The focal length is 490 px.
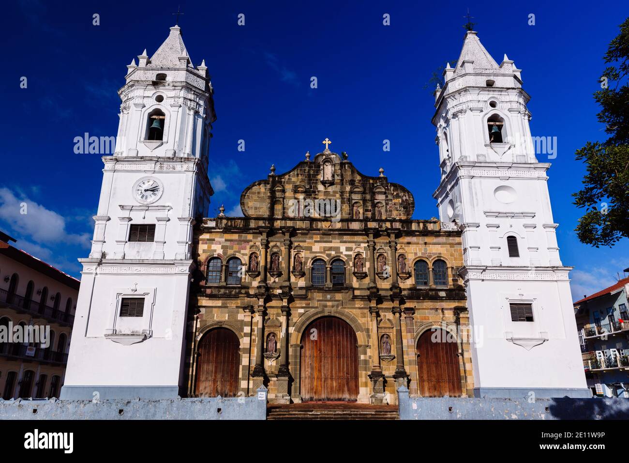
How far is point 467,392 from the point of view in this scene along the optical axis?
2281 cm

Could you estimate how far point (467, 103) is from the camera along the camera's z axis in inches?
1073

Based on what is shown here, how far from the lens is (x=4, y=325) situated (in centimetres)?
2789

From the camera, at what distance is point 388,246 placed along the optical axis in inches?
1001

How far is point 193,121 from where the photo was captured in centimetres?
2689

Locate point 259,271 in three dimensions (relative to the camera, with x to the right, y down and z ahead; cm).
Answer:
(-278, 201, 2448)

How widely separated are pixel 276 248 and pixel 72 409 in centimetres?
1148

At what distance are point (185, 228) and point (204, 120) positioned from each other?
7245 mm

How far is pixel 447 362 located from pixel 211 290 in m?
12.0

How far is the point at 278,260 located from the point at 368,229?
4.93 metres

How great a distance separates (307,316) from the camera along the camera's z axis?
23844 mm

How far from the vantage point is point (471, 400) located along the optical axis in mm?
18469

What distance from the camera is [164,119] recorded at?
2656 centimetres

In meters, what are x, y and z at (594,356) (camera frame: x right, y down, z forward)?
(20.68, 9.19, 35.94)

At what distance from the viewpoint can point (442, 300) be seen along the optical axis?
954 inches

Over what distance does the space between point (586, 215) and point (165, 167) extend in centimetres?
1961

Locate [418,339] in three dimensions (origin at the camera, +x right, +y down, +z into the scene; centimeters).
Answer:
(507, 526, 2378)

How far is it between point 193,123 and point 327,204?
8617mm
